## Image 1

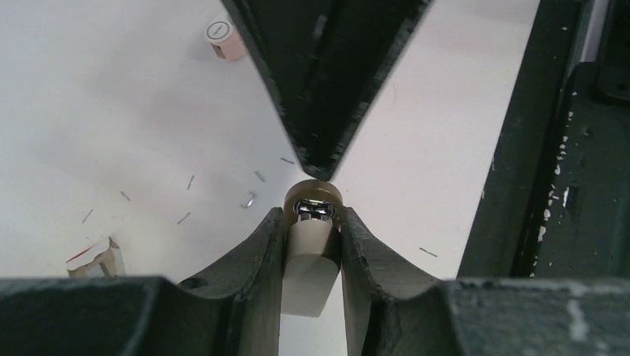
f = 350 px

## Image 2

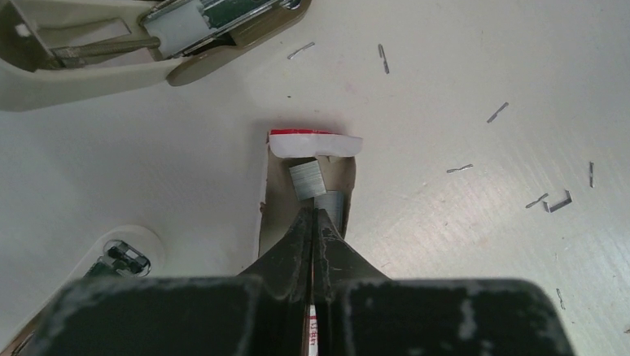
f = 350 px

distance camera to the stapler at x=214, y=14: 12 centimeters
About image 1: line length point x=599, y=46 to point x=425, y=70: 13 centimeters
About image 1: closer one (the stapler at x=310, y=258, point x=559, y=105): the stapler at x=310, y=258
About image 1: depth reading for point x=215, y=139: 30 centimeters
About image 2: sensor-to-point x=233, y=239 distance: 15 centimeters
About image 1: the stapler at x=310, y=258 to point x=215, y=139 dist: 20 centimeters
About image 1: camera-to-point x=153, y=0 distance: 39 centimeters
